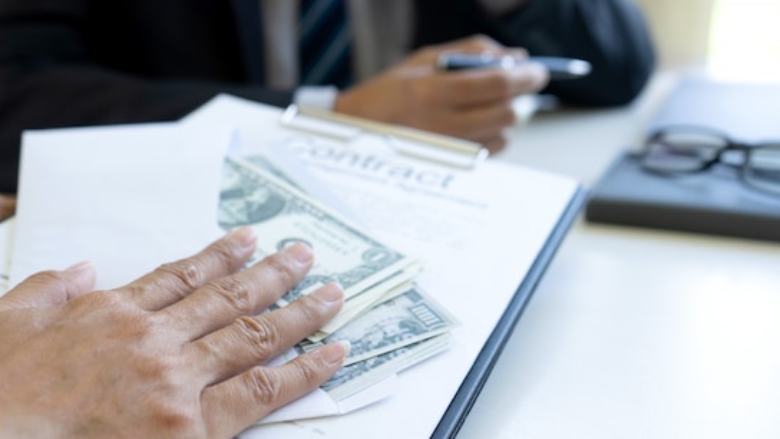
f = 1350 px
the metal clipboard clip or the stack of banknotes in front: the stack of banknotes
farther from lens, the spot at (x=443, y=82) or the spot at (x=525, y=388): the spot at (x=443, y=82)
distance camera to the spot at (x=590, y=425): 658 mm
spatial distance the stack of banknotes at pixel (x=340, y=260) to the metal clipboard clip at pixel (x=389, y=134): 135 mm
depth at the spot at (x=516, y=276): 697 mm
